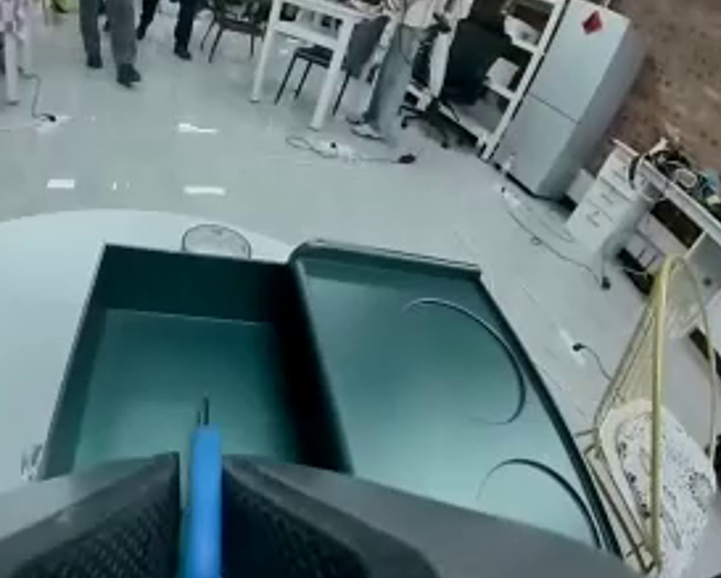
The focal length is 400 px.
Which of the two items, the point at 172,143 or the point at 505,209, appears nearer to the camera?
the point at 172,143

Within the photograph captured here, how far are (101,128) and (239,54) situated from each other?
2814mm

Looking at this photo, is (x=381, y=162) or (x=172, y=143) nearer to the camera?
(x=172, y=143)

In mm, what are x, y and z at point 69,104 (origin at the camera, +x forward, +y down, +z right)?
(1895, -1201, -1730)

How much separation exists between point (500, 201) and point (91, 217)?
3.374 metres

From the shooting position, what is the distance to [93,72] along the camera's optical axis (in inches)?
93.49

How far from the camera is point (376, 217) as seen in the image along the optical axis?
2257 mm

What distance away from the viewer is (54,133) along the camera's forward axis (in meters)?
1.609

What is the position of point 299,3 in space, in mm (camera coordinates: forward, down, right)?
(2455, -1979, -278)

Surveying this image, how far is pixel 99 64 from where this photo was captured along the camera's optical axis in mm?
2452

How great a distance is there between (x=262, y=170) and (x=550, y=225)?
2471 mm

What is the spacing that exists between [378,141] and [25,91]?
271.1 cm

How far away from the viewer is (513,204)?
3.426m

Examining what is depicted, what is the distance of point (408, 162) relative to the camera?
3121 millimetres

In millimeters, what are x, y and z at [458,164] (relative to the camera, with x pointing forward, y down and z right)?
(3594, -1049, 880)

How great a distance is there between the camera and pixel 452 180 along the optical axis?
10.548 ft

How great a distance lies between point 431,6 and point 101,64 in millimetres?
2590

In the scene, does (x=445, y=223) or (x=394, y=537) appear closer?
(x=394, y=537)

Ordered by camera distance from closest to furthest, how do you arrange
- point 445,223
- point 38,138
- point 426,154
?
1. point 38,138
2. point 445,223
3. point 426,154

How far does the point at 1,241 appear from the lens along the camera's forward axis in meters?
0.236

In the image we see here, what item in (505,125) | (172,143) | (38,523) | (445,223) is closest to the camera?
(38,523)

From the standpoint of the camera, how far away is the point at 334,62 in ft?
8.522

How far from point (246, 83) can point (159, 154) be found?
71.61 inches
